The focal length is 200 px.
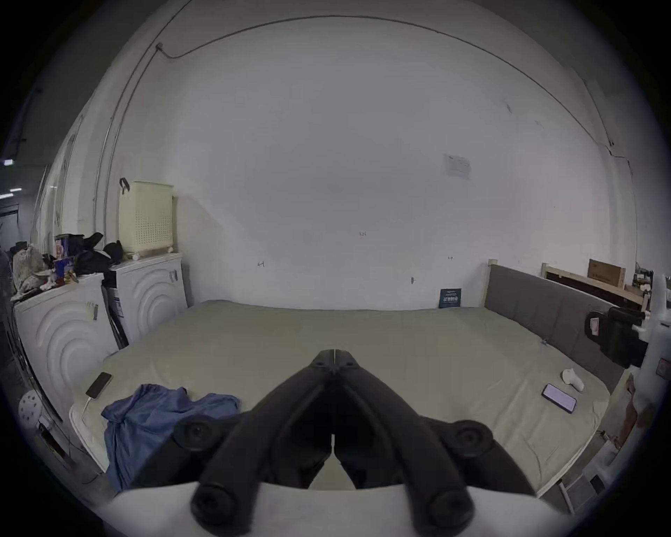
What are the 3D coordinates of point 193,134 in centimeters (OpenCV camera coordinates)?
(-112.6, -106.4, 105.0)

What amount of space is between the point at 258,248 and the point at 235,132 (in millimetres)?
872

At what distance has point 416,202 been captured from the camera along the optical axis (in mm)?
1130

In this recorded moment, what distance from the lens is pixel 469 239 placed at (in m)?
1.154

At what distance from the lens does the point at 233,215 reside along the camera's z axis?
3.862ft

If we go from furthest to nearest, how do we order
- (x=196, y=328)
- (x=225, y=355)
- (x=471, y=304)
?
(x=471, y=304) → (x=196, y=328) → (x=225, y=355)

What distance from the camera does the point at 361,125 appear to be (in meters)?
1.051

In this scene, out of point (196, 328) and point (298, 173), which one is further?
point (298, 173)

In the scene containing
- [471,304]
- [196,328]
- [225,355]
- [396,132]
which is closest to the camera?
[225,355]

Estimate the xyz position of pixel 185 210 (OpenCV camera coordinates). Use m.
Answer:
(-1.133, -0.444, 1.172)

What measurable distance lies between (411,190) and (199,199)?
1.456m

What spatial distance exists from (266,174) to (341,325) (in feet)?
3.345

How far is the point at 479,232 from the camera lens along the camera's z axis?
1.142m

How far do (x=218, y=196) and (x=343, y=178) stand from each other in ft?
2.789

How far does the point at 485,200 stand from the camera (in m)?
1.096

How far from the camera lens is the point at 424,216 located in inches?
45.01

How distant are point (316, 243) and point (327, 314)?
0.428 meters

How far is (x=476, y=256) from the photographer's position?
46.21 inches

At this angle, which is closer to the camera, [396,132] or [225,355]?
[225,355]

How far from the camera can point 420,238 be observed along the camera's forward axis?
116.8 cm

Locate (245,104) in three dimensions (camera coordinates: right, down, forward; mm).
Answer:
(-662, -1208, 1018)

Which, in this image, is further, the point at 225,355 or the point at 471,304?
the point at 471,304

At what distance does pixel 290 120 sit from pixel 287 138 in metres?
0.151
